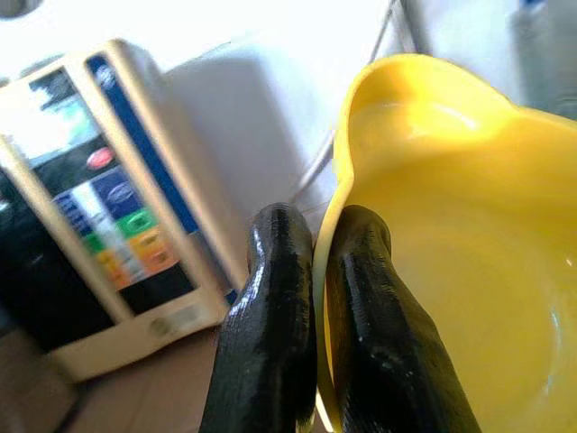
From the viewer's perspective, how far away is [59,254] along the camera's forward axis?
0.326 m

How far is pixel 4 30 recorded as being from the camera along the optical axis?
0.431m

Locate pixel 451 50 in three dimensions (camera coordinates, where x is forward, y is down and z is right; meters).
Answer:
(0.455, -0.216, 0.205)

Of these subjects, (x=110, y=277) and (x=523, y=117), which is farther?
(x=110, y=277)

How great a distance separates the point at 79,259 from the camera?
0.328 meters

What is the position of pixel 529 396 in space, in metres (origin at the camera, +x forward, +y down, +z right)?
(0.127, 0.063, 0.085)

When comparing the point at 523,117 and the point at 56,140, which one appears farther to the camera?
the point at 56,140

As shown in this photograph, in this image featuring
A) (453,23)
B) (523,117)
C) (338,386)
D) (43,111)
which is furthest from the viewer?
(453,23)

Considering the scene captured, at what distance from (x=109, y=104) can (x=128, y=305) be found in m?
0.184

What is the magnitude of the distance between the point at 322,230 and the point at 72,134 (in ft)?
0.970

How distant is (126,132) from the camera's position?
11.85 inches

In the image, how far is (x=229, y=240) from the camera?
0.349 m

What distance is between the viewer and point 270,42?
0.445 meters

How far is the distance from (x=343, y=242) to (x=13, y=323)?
1.262 ft

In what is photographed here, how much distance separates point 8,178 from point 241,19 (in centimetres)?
30.6

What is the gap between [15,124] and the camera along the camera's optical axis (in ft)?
0.964

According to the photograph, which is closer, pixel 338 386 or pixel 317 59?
pixel 338 386

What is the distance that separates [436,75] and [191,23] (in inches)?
16.07

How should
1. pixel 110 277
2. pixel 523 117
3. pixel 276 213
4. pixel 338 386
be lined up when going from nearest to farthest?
pixel 338 386 → pixel 276 213 → pixel 523 117 → pixel 110 277

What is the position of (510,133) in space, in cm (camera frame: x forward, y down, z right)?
(12.1, -2.9, 7.5)

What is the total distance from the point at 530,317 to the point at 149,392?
333 millimetres

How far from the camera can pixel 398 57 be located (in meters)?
0.112

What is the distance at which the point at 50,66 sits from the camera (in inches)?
11.32
